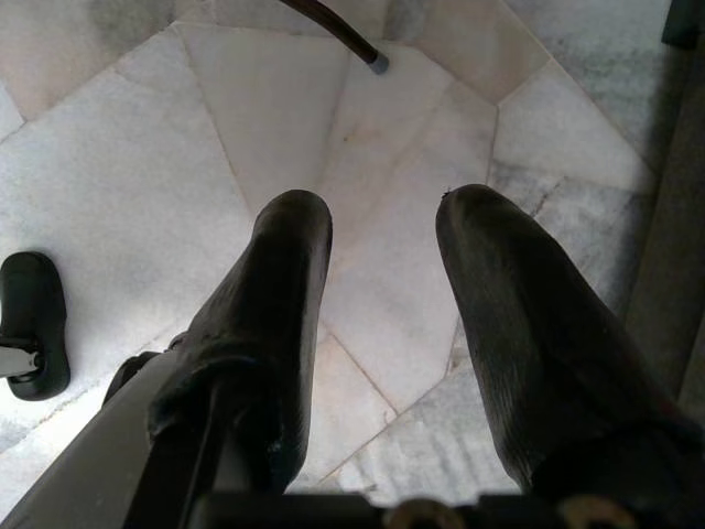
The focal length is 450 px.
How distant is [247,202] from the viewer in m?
0.619

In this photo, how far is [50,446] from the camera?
0.594 meters

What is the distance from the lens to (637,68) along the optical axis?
0.711 metres

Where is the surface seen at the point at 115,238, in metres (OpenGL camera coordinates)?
(-0.315, 0.025, -0.596)

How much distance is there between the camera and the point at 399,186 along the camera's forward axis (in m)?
0.652

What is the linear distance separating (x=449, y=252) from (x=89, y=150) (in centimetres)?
63.1

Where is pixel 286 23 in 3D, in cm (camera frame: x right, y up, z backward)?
(-9.1, 32.4, -62.4)

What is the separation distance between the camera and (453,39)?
26.08 inches

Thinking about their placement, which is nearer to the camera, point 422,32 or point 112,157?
point 112,157

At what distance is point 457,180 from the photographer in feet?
2.188

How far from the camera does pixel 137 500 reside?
6.4cm

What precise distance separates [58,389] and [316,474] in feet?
1.232

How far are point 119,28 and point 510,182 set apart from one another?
58.5 cm

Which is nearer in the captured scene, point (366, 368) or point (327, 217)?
point (327, 217)

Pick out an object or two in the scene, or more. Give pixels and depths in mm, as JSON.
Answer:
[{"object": "pale marble floor", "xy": [131, 142], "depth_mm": 597}]

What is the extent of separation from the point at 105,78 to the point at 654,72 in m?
0.817

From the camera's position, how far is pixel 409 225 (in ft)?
2.152

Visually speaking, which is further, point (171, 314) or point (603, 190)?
point (603, 190)
